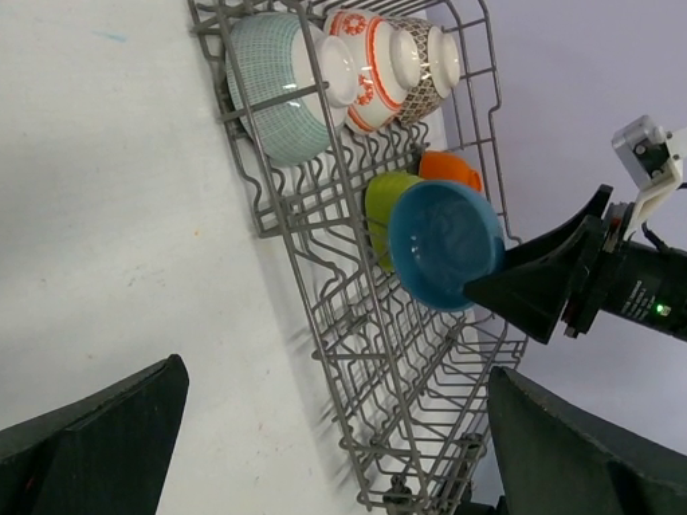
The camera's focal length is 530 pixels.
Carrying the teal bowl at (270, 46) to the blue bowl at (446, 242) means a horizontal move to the right in the frame.
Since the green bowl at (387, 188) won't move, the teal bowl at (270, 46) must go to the right in the image to meet it.
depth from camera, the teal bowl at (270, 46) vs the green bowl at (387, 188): closer
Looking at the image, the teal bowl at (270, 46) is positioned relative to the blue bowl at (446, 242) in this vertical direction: up.
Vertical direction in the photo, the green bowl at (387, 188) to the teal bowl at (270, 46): up.
